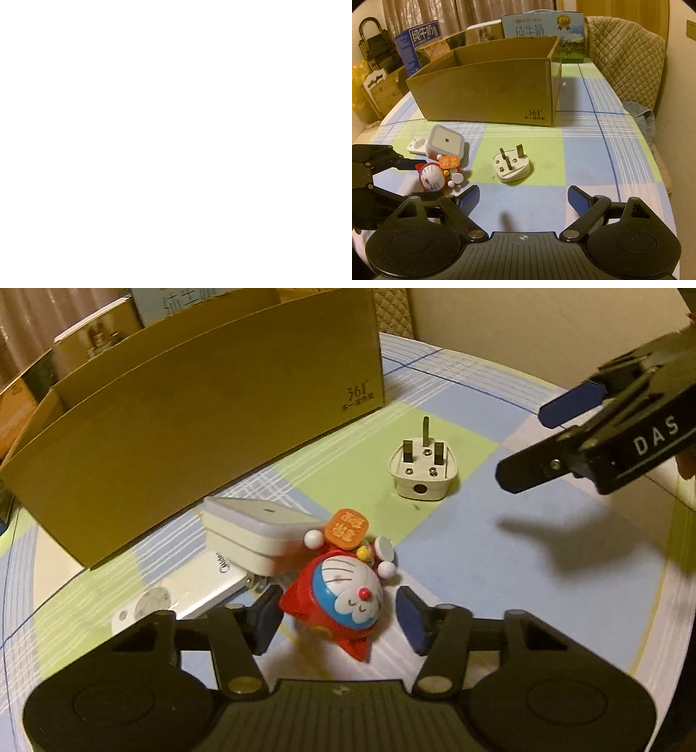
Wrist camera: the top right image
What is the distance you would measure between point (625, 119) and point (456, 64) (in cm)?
50.3

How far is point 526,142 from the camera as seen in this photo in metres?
0.274

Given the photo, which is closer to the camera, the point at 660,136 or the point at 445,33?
the point at 660,136

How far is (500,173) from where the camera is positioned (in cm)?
21.3

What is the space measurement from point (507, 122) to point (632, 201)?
0.267 m

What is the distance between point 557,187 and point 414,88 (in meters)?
0.365

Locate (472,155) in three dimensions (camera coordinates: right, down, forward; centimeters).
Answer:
(-8.9, 1.0, 26.9)

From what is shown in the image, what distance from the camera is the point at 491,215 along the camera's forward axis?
0.191 metres

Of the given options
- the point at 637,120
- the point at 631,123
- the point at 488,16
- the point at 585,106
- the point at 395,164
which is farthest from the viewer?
the point at 488,16

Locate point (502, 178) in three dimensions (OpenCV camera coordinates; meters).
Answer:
(-0.028, 0.039, 0.209)

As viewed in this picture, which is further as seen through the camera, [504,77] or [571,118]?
[571,118]

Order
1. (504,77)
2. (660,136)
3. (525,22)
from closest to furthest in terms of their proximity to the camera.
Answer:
1. (504,77)
2. (525,22)
3. (660,136)

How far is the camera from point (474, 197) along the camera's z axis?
4.54 inches

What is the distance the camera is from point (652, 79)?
1.705 ft

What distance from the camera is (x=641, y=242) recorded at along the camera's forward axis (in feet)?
0.141

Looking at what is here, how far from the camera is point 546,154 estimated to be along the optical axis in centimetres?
25.0

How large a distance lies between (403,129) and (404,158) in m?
0.254

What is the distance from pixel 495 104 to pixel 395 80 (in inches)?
45.74

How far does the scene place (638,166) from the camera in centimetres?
20.7

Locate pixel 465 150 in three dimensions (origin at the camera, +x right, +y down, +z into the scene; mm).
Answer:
(-105, 2, 279)

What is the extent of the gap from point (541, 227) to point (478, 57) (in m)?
0.469

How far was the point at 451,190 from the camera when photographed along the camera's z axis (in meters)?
0.222

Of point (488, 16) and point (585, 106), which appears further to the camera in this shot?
point (488, 16)
